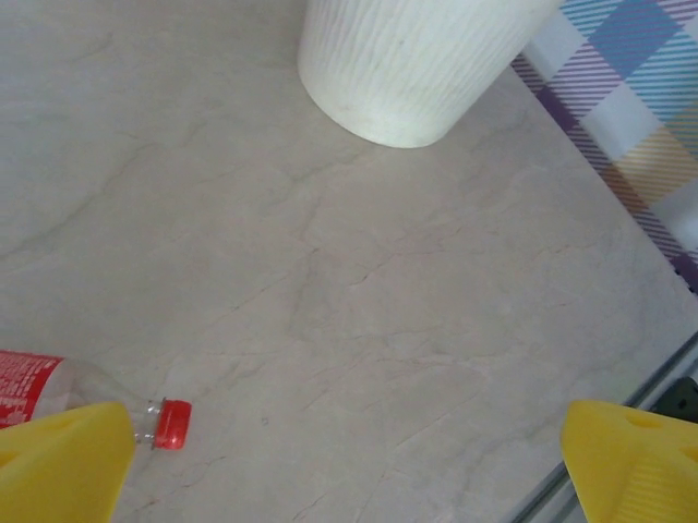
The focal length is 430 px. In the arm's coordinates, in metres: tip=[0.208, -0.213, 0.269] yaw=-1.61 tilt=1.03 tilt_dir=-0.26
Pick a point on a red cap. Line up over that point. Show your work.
Red cap: at (172, 425)
Spot straight below the gripper: (219, 486)
Offset right in the picture ≈ -0.037 m
Offset up in the picture ≈ 0.032 m
Picture right, in the arm's axes = (cos(yaw), sin(yaw)) = (cos(-1.61), sin(-1.61)) = (-0.039, -0.999)
Picture up, in the arm's axes = (-sin(yaw), cos(yaw)) = (0.999, -0.039)
Move = offset right × picture right + offset up × picture up = -0.037 × (-0.039, -0.999) + 0.032 × (0.999, -0.039) = (0.033, 0.036) m
Target = tip + move = (0.208, -0.213) + (0.033, 0.036) = (0.241, -0.177) m
Distance to move = √(0.033² + 0.036²) = 0.049 m
Lined up to begin with (within 0.02 m)? 0.049 ≥ 0.02, so no
